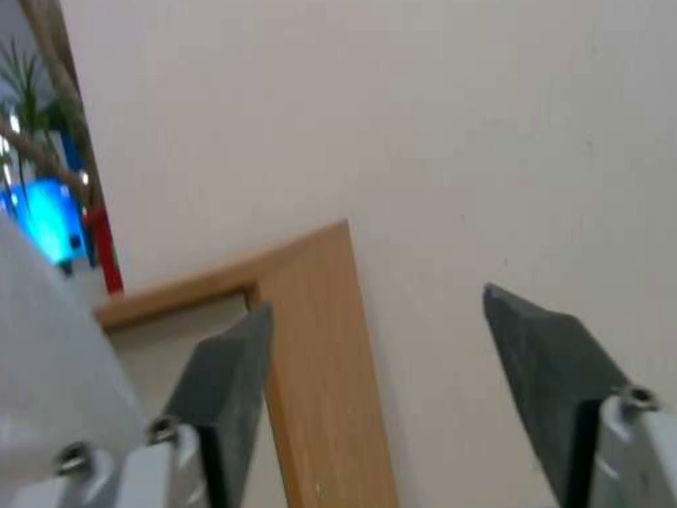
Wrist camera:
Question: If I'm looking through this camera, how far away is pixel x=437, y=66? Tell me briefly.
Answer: The camera sees pixel x=437, y=66 at a depth of 23.3 in.

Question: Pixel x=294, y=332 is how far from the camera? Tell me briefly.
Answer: The range from the camera to pixel x=294, y=332 is 14.0 in.

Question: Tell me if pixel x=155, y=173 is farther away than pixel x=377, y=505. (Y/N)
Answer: Y.

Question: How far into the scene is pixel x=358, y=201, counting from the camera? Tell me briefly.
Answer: Pixel x=358, y=201 sits 24.8 in from the camera.

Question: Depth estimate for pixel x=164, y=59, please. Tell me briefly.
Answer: The distance from the camera to pixel x=164, y=59 is 27.0 in.

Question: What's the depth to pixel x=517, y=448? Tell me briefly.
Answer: Looking through the camera, pixel x=517, y=448 is about 24.0 in away.

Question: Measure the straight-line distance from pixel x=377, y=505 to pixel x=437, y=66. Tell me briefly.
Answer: The segment joining pixel x=377, y=505 and pixel x=437, y=66 has a length of 17.2 in.

